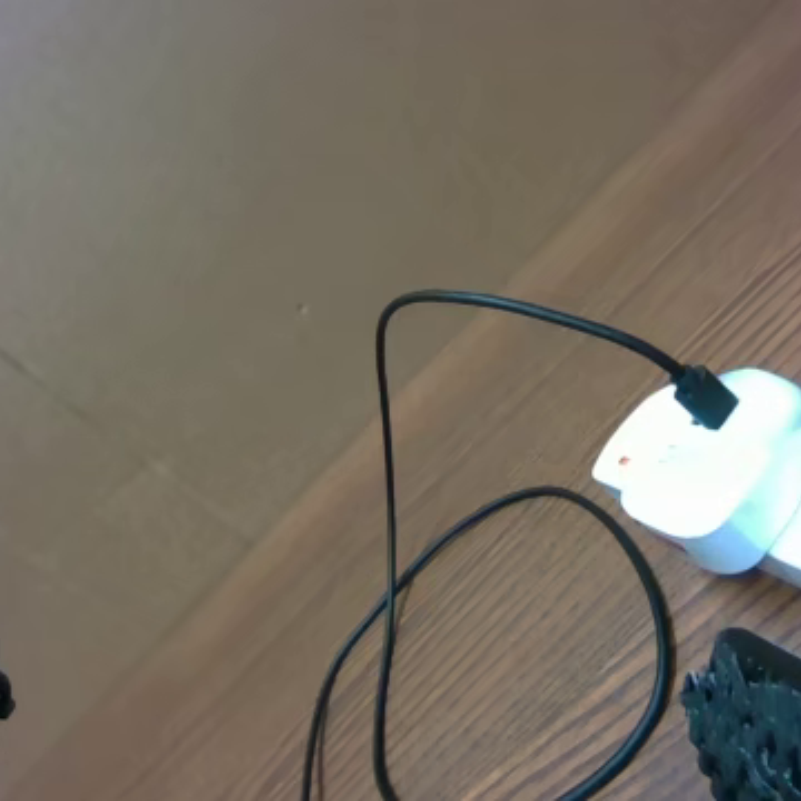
is the charger located at 722,481 on the gripper's right side
Reply YES or NO.
YES.
Along the line the hand is pointing, how far ahead of the fingertips does the charger located at 722,481 lie? Measure in m.
0.138 metres.
